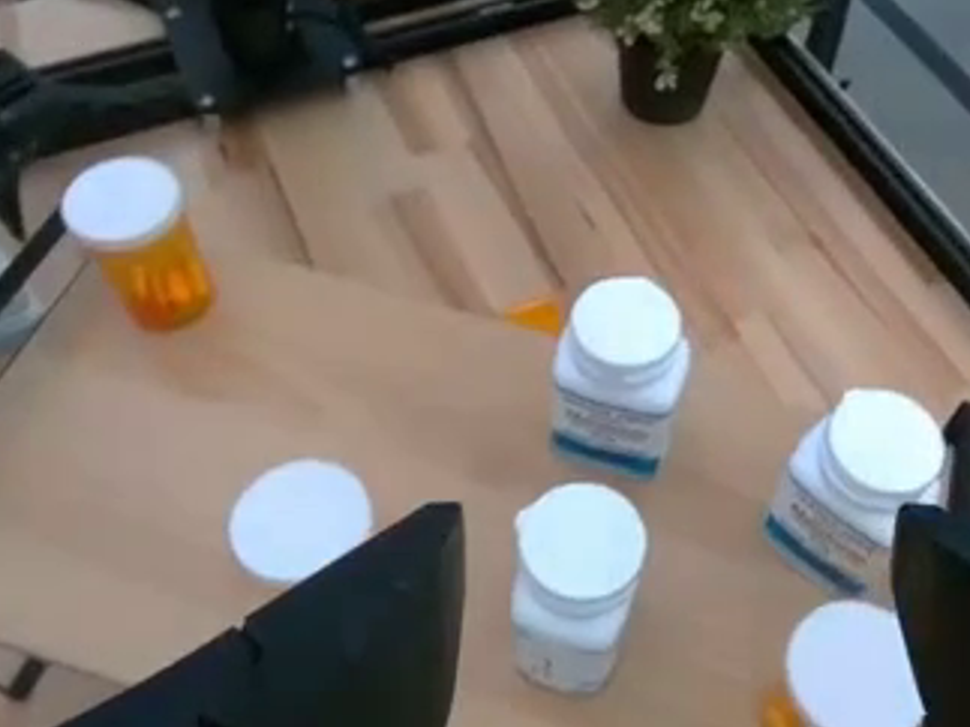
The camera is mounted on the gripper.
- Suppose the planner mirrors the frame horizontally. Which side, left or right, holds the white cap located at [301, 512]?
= right
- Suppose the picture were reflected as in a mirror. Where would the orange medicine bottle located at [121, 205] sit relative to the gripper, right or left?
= right
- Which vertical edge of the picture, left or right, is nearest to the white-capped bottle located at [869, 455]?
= right
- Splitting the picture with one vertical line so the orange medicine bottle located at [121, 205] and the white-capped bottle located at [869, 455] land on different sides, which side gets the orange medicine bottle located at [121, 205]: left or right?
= left
